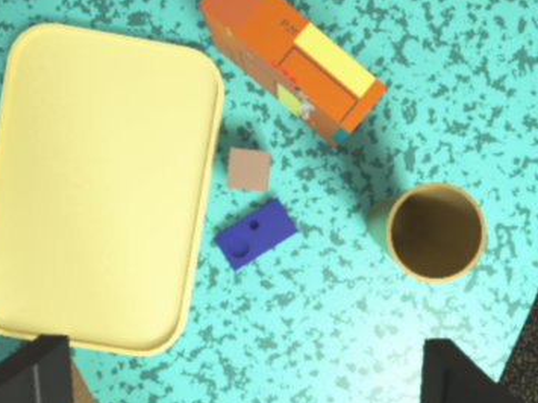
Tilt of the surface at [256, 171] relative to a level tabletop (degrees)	0
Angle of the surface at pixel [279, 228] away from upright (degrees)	90
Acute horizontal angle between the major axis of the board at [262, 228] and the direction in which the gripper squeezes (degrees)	33
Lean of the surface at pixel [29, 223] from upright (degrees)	90
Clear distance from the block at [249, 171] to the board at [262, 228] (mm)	9
